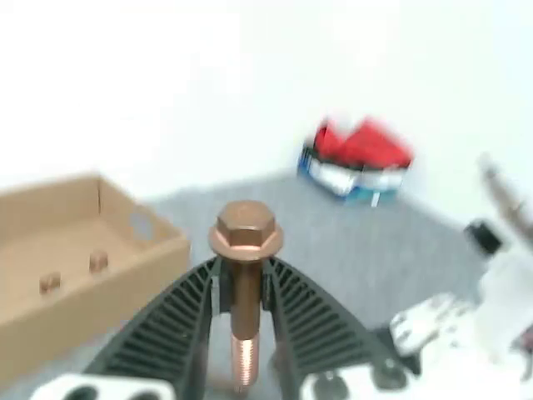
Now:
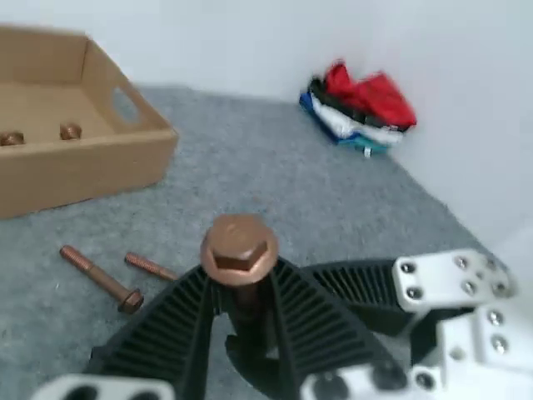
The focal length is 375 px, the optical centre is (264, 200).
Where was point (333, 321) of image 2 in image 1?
on the gripper
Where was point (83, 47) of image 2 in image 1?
[96, 186]
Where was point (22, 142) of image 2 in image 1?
[59, 283]
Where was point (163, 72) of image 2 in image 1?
[170, 183]
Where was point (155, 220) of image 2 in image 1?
hidden
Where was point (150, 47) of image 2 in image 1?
[154, 167]
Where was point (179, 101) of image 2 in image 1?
[188, 204]
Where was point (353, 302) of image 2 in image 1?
hidden
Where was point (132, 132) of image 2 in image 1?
[150, 247]
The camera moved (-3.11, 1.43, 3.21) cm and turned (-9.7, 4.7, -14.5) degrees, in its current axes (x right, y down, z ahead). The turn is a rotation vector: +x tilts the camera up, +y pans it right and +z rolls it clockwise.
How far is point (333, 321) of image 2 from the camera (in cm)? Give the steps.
In image 1: it moves with the camera, so can't triangulate
Depth by eye ~ 8.9 cm
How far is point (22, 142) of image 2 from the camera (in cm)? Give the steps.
In image 1: (59, 283)
Lens distortion: small
With the camera's turn undone = (59, 283) rotated by (9.7, -4.7, 14.5) degrees = (13, 162)
Disparity in y = 162 - 142 = 20 px
Pixels from centre = 162 - 200 = -38 px
Depth = (focal length * move down - pixels from centre * move ahead) / disparity = (375 * 1.43 - (-38) * 3.21) / 20 = (536.25 - (-121.98)) / 20 = 658.23 / 20 = 32.9 cm
